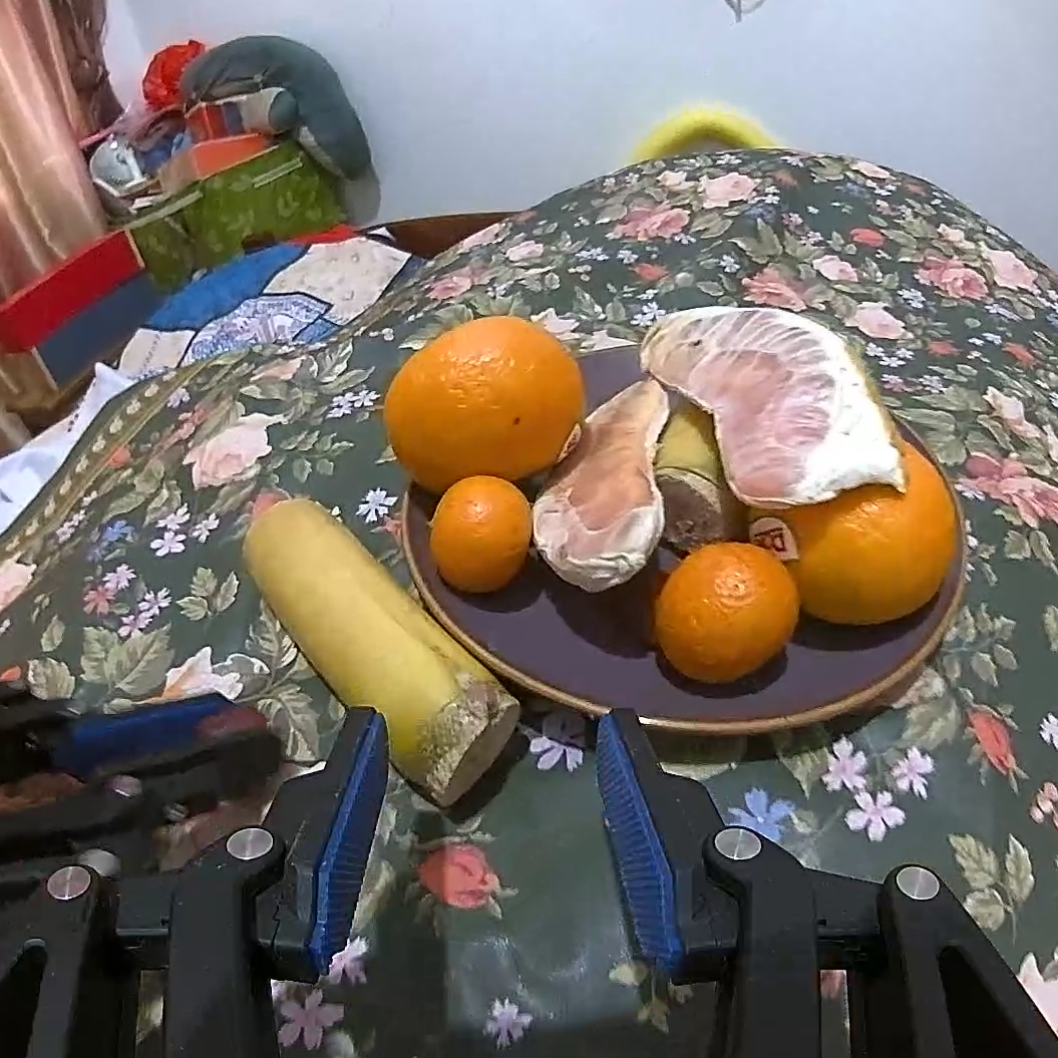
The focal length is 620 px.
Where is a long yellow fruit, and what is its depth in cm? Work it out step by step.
Position in the image: (363, 633)
Edges: (329, 686), (415, 601)
Size in pixels = sqrt((415 - 329)^2 + (686 - 601)^2) = 121 px
Actual size ≈ 3.3 cm
Depth = focal length * actual size / size in pixels = 620 * 3.3 / 121 = 16.9 cm
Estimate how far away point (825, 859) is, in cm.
12.0
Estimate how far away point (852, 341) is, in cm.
30.2
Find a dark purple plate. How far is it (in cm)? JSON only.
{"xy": [575, 647], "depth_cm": 17.2}
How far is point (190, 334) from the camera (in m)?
0.80
